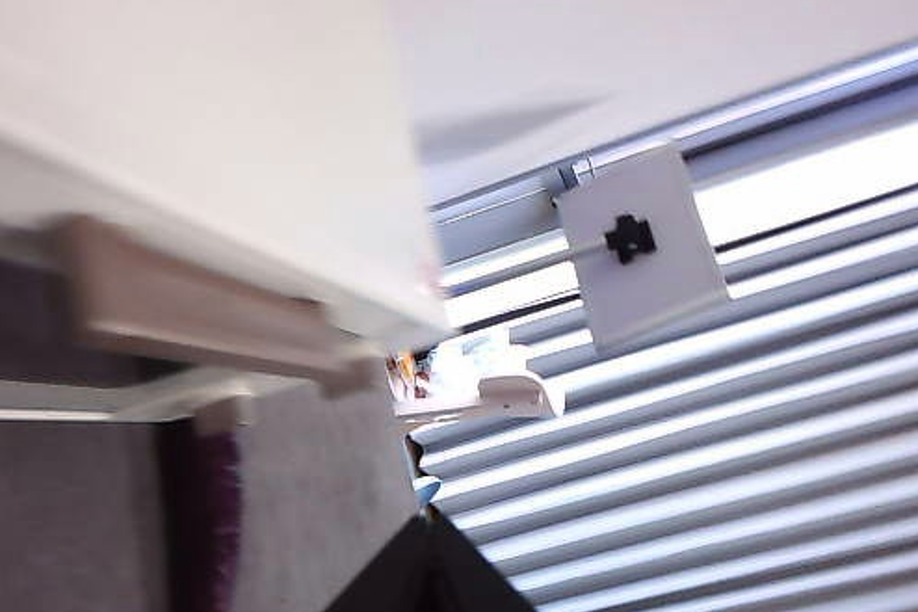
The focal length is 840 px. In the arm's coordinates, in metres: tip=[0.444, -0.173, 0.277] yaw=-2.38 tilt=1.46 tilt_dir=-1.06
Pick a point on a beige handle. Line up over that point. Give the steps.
Beige handle: pixel (183, 306)
Where the gripper would land: left of the image
Offset right in the image ~ -0.011 m (measured in the arm's xy plane; from this camera angle, the point appears right of the landing spot)
Offset up in the image ~ 0.102 m
Image right, in the arm's axes = (cos(yaw), sin(yaw)) = (cos(-2.38), sin(-2.38)) = (-0.724, -0.690)
Image up, in the arm's axes = (-sin(yaw), cos(yaw)) = (0.690, -0.724)
Move = offset right * image right + offset up * image up = -0.011 * (-0.724, -0.690) + 0.102 * (0.690, -0.724) = (0.078, -0.066) m
Target = tip + move = (0.444, -0.173) + (0.078, -0.066) = (0.522, -0.239) m
Distance to move = sqrt(0.078**2 + (-0.066)**2) = 0.102 m
Lined up before moving (within 0.02 m)? 0.102 >= 0.02, so no
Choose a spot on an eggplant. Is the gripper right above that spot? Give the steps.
Eggplant: pixel (209, 542)
Where the gripper would land: left of the image
Offset right in the image ~ 0.190 m
Offset up in the image ~ 0.249 m
Image right, in the arm's axes = (cos(yaw), sin(yaw)) = (cos(-2.38), sin(-2.38)) = (-0.724, -0.690)
Image up, in the arm's axes = (-sin(yaw), cos(yaw)) = (0.690, -0.724)
Move = offset right * image right + offset up * image up = 0.190 * (-0.724, -0.690) + 0.249 * (0.690, -0.724) = (0.034, -0.311) m
Target = tip + move = (0.444, -0.173) + (0.034, -0.311) = (0.478, -0.484) m
Distance to move = sqrt(0.034**2 + (-0.311)**2) = 0.313 m
Lined up (within 0.02 m)? 0.313 >= 0.02, so no
